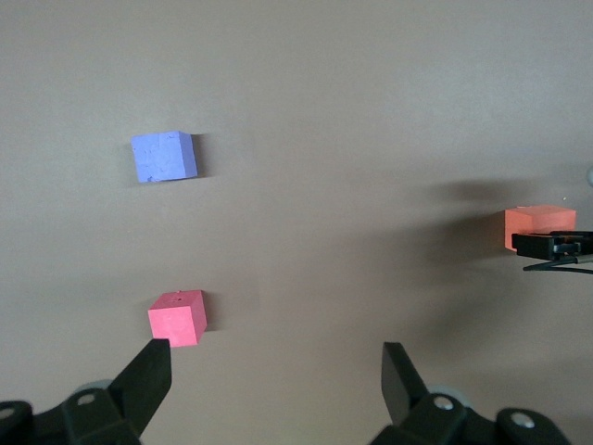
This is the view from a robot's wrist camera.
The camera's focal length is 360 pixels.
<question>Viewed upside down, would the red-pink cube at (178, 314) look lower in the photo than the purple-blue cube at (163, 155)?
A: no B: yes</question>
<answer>A</answer>
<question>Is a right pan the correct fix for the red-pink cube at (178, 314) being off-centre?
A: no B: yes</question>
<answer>A</answer>
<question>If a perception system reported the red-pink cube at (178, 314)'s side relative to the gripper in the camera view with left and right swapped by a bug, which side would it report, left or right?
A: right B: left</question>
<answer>A</answer>
